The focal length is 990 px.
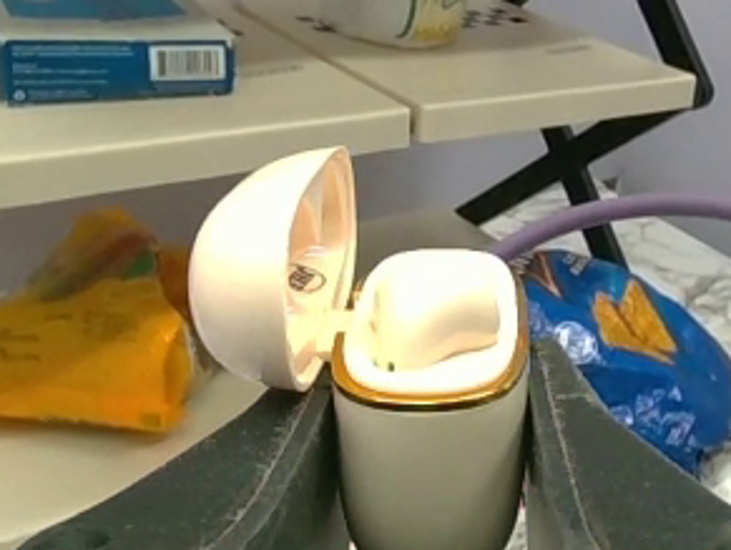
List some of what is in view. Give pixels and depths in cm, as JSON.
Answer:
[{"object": "pale beige charging case", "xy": [428, 448], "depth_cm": 10.5}]

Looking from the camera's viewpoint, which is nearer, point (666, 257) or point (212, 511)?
point (212, 511)

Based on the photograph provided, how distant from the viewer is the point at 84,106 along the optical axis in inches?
19.55

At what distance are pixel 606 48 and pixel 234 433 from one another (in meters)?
0.646

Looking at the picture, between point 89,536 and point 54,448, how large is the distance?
53.0 cm

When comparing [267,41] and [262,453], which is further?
[267,41]

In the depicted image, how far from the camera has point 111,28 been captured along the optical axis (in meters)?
0.517

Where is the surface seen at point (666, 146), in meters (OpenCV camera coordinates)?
(0.327, -0.139, 1.035)

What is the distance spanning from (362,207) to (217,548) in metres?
0.811

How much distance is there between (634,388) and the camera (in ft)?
2.013

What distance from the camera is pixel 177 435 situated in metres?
0.598

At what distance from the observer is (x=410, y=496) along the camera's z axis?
0.355 feet

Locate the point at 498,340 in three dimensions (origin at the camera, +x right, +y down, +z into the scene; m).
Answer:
(0.015, 0.007, 0.113)

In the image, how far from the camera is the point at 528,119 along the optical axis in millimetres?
578

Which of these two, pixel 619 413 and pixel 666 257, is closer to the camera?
pixel 619 413

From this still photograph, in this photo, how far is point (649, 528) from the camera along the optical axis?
0.076 metres

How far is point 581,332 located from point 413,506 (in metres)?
0.533

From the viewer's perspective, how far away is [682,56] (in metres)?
0.676
